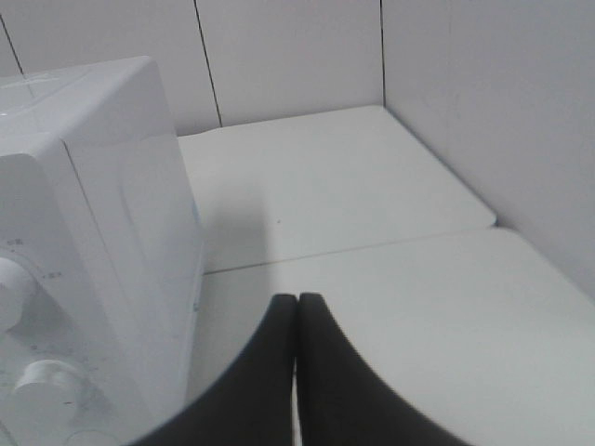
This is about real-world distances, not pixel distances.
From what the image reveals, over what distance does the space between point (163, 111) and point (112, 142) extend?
155 millimetres

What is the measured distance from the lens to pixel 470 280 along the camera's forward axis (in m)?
0.478

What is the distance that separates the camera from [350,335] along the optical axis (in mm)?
429

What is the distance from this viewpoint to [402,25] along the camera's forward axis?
78.4 cm

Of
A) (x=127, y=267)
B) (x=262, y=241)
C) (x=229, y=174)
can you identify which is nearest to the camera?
(x=127, y=267)

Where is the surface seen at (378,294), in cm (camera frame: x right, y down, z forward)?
(8.3, 9.0, 47.7)

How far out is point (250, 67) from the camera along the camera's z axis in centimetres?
88.1

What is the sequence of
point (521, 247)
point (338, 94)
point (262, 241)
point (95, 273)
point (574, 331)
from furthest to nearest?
point (338, 94) > point (262, 241) > point (521, 247) > point (574, 331) > point (95, 273)

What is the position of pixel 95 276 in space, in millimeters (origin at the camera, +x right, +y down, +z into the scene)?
(-112, 39, 260)

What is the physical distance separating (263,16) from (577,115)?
0.588 meters

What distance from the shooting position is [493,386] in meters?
0.360

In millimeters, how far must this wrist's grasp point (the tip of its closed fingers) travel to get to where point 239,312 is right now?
372

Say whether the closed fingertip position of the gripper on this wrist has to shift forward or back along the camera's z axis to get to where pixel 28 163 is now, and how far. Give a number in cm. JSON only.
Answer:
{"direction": "forward", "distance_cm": 10.2}

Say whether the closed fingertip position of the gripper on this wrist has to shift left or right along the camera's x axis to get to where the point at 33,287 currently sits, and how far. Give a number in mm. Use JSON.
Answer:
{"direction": "left", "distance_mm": 141}

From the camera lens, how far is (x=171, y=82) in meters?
0.875

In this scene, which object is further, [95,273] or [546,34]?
[546,34]

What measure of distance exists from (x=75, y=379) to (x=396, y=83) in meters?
0.742

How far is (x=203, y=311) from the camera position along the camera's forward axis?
0.487 metres

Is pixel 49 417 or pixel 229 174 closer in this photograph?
pixel 49 417

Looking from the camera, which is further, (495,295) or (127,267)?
(495,295)

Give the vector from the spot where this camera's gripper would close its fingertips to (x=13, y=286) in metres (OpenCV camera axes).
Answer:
(-0.144, 0.009, 0.117)

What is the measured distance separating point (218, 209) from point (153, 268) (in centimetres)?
32.9

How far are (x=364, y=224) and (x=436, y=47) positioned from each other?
11.14 inches

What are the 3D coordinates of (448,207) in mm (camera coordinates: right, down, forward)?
(196, 2, 606)

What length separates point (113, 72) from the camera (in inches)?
15.02

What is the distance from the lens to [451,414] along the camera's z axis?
1.130 feet

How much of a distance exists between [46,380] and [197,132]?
28.45 inches
